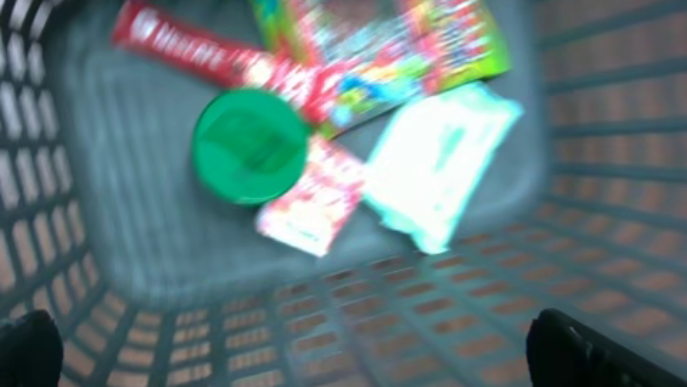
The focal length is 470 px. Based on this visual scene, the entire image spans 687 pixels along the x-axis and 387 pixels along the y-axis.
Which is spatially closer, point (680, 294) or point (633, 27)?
point (680, 294)

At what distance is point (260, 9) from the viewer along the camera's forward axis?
0.308 m

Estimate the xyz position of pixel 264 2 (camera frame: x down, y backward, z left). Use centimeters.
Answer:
(-13.0, -30.5, 5.4)

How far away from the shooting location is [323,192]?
1.039 feet

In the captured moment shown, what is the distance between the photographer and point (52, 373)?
88 mm

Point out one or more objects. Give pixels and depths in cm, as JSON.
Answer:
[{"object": "candy bag", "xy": [406, 13], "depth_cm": 31.9}, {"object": "small red packet", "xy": [313, 194], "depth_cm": 31.5}, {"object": "white pack", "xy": [442, 171], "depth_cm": 34.5}, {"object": "green lid", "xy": [251, 145], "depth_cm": 25.2}, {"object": "red bar", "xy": [177, 45], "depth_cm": 29.7}]

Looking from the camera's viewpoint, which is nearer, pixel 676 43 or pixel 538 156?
pixel 676 43

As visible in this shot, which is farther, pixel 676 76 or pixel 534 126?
pixel 534 126

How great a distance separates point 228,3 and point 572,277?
0.281 metres

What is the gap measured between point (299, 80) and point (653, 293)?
23.3cm

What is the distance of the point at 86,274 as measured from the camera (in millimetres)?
279

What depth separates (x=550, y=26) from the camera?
362 millimetres

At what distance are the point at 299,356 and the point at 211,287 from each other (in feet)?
0.368

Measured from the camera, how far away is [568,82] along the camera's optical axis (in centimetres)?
36.2

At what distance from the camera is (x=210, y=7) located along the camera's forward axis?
12.32 inches

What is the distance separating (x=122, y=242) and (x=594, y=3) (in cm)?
36.4

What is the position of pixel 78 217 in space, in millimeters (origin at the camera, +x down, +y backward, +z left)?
(15, -284, 170)

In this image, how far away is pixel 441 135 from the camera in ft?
1.135
